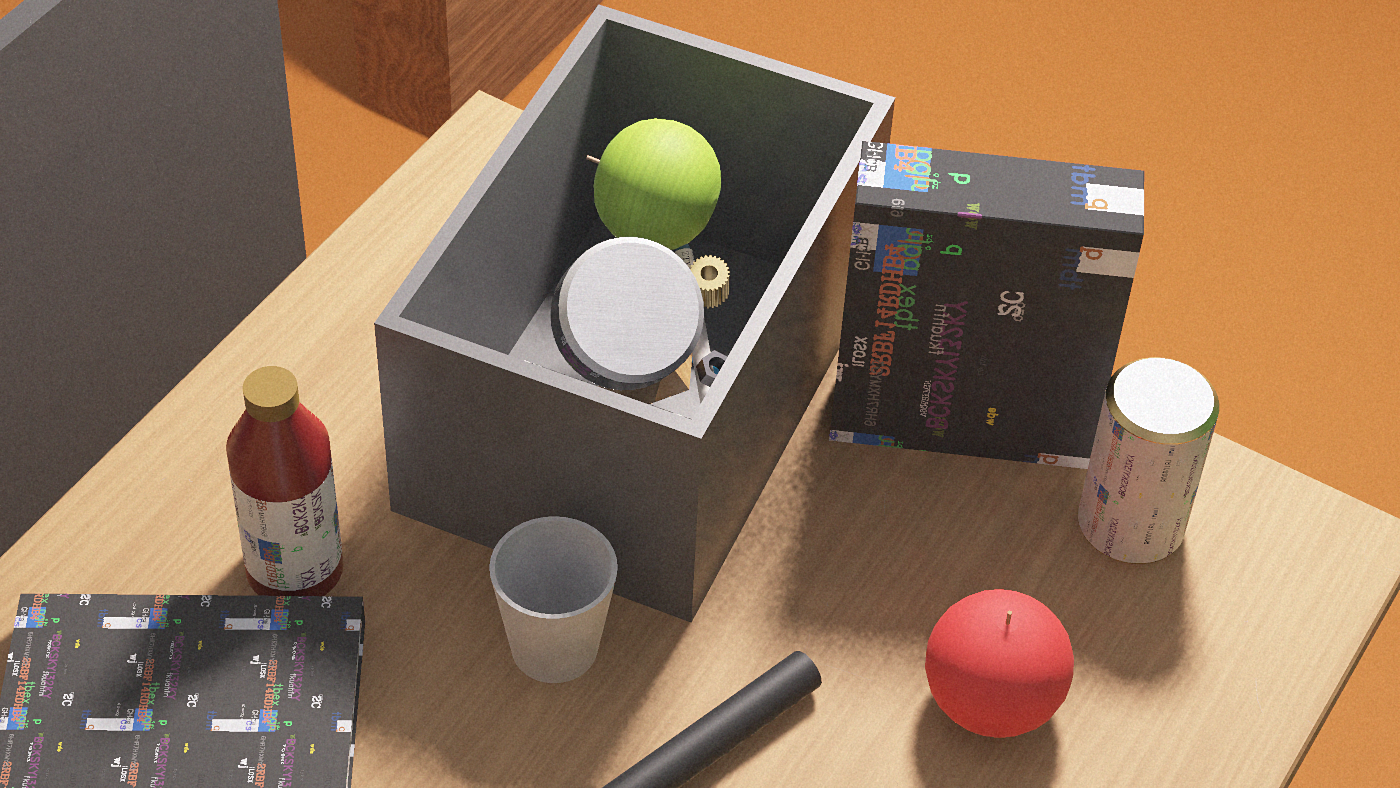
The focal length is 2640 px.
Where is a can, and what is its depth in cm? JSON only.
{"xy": [627, 313], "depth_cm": 150.4}
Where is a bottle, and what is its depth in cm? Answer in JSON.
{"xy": [284, 490], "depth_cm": 147.8}
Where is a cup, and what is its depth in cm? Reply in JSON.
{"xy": [553, 583], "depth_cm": 154.2}
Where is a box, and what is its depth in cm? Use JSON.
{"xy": [984, 302], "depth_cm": 154.6}
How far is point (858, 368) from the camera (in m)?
1.602
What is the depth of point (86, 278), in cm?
187.7
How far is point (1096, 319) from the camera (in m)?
1.546
